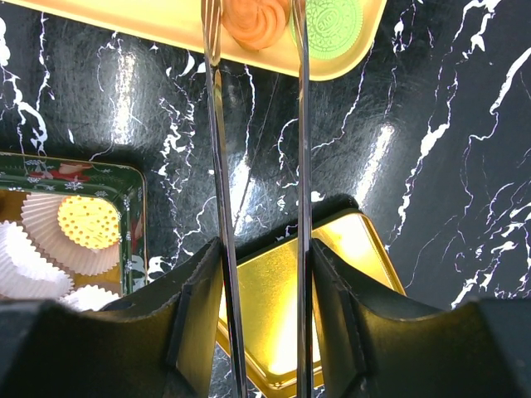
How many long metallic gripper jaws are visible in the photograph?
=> There are two long metallic gripper jaws visible.
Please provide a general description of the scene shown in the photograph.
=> The photograph shows a dark, marble-patterned surface with white veins, viewed from above past a black gripper with two long, thin metallic jaws. A yellow-orange tray at the top holds an orange swirled item and a green round item, while a dark green container at the left holds pale paper liners and a round yellow item. A shiny gold tray with a dark rim lies near the bottom.
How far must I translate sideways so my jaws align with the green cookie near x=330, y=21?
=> right: 0.040 m
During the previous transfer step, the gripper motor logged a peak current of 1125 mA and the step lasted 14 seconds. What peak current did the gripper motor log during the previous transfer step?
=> The gripper motor logged a peak current of 1125 mA.
